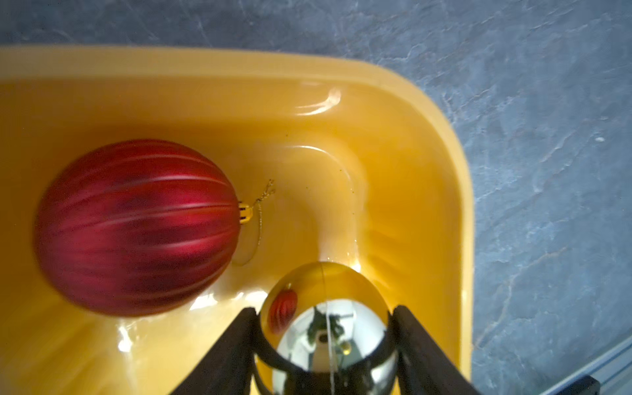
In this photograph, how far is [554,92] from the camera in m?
0.184

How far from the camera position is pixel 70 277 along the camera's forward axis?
0.210ft

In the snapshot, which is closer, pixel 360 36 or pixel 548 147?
pixel 360 36

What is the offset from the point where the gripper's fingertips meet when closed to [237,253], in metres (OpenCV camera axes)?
(-0.044, -0.021, 0.024)

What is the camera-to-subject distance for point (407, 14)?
0.447 feet

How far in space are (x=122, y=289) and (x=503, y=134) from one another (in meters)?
0.240

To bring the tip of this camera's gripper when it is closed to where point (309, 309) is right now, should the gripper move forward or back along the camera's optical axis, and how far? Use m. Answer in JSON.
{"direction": "back", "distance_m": 0.023}

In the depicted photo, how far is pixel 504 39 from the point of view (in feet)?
0.530

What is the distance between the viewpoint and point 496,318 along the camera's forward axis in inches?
7.71

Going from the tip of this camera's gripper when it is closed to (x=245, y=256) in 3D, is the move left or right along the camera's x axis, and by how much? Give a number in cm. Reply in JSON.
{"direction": "left", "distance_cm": 4.0}

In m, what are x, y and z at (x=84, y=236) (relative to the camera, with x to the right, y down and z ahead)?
(-0.067, 0.011, 0.063)

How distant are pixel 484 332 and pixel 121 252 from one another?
25.8 centimetres

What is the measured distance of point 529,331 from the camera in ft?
0.702

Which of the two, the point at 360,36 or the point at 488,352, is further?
the point at 488,352

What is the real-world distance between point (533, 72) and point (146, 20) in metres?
0.258

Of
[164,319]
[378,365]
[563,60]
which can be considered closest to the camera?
[378,365]

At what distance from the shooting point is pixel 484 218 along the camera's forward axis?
0.176m

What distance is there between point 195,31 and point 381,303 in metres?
0.139

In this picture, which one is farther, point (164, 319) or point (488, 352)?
point (488, 352)

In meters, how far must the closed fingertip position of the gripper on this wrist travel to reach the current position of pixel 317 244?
0.044

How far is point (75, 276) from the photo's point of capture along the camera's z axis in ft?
0.210

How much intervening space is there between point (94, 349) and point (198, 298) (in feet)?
0.158

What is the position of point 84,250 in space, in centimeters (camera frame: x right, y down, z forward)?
(-6.7, 1.5, 6.3)

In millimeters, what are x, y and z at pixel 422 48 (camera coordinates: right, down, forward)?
(66, -88, 142)

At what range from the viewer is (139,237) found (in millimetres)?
66

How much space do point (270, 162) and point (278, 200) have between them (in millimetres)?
20

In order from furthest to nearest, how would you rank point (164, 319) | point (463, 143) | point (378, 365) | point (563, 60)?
point (563, 60)
point (463, 143)
point (164, 319)
point (378, 365)
